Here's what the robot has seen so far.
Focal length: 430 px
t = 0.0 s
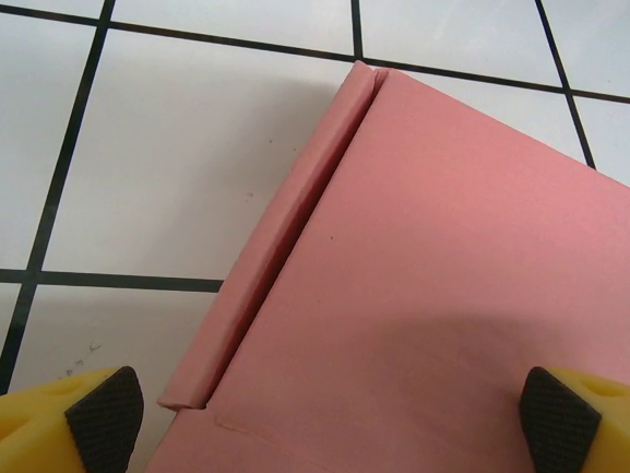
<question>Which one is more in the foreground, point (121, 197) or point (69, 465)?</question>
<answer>point (69, 465)</answer>
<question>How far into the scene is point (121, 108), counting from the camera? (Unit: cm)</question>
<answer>14.9</answer>
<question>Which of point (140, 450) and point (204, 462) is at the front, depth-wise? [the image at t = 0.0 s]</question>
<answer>point (204, 462)</answer>
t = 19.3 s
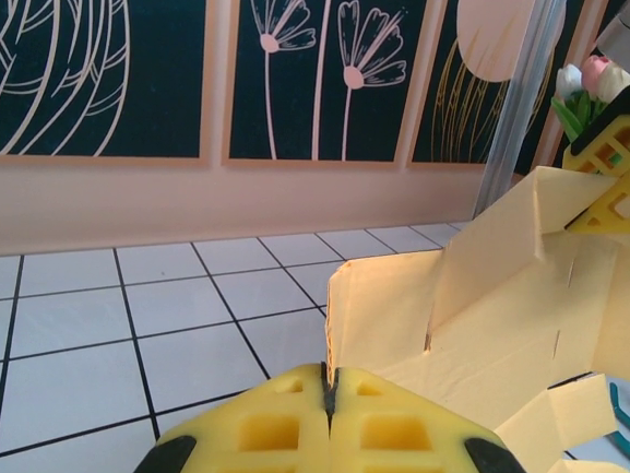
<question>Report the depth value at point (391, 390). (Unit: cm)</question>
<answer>7.9</answer>
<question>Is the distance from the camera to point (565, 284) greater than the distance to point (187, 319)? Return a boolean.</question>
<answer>false</answer>
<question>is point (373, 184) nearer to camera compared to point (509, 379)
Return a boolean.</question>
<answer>false</answer>
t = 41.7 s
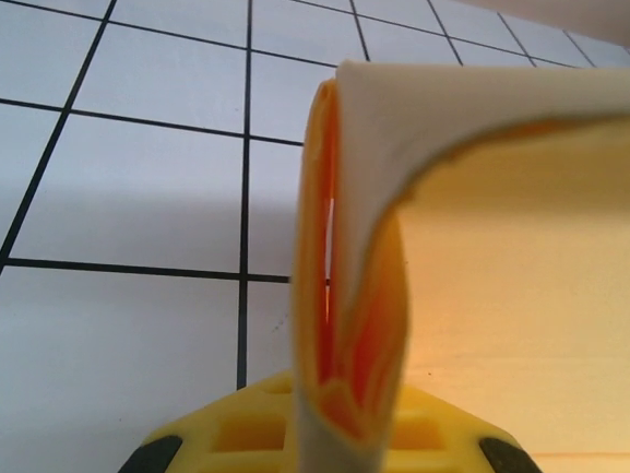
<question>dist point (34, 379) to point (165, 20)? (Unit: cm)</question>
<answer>26.7</answer>
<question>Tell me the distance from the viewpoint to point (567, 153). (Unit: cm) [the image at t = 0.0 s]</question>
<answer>17.9</answer>
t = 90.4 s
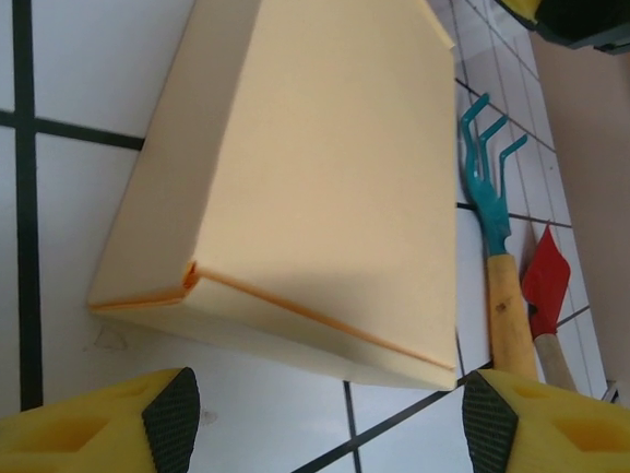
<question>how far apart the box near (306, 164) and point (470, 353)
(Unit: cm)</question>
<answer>18.3</answer>
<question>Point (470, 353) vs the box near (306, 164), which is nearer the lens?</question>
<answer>box near (306, 164)</answer>
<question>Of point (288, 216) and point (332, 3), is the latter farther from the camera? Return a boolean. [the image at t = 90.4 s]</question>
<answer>true</answer>
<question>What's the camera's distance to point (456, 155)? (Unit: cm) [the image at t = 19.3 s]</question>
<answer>84.9</answer>
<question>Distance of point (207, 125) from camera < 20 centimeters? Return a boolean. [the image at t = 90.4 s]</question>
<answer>true</answer>
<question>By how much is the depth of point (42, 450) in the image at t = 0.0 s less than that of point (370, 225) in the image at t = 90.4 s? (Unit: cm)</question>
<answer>5.4</answer>
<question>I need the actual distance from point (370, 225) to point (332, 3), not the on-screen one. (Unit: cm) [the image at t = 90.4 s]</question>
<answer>6.7</answer>
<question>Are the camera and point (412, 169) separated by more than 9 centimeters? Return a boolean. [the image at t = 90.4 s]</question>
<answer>true</answer>
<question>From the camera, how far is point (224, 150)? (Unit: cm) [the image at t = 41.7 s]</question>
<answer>25.2</answer>
